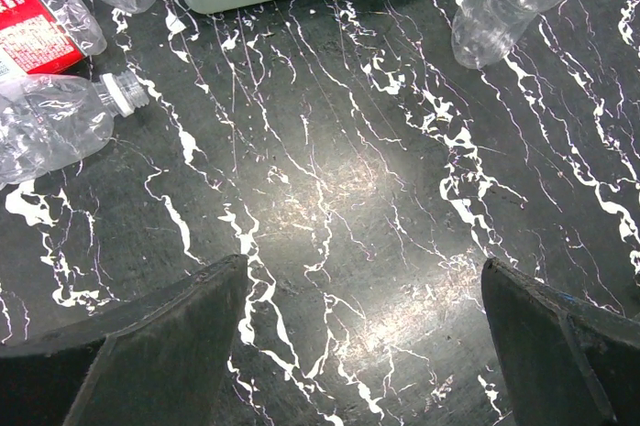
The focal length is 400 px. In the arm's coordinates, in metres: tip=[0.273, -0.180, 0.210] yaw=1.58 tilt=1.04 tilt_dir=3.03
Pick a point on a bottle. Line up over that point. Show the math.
Bottle: at (53, 113)
Where the gripper would land: (317, 272)
Offset right in the image ≈ -0.187 m
Offset up in the image ≈ 0.105 m
Image right, in the arm's axes = (cos(yaw), sin(yaw)) = (cos(1.58), sin(1.58)) = (-0.009, 1.000)
Image up, in the arm's axes = (-sin(yaw), cos(yaw)) = (-1.000, -0.009)
Move = offset right · image right + offset up · image up = -0.187 · (-0.009, 1.000) + 0.105 · (-1.000, -0.009) = (-0.103, -0.188) m
Goal = tip + move = (0.273, -0.180) + (-0.103, -0.188) = (0.170, -0.368) m
Length of the move = √((-0.103)² + (-0.188)²) = 0.214 m
Already lined up (within 0.02 m)? 0.214 ≥ 0.02, so no
